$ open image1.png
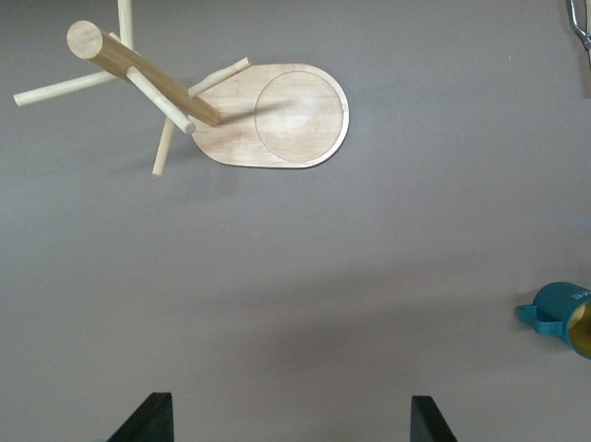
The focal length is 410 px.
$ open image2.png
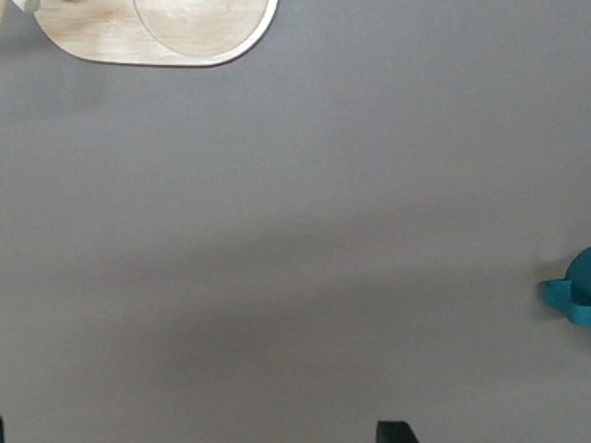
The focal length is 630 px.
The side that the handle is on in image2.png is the right.
